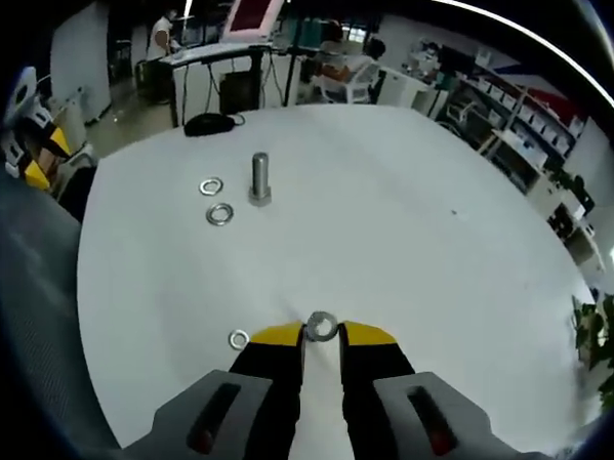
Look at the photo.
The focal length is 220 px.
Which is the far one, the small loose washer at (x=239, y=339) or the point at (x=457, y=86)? point at (x=457, y=86)
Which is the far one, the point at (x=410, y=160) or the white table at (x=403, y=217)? point at (x=410, y=160)
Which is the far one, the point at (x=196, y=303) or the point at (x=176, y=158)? point at (x=176, y=158)
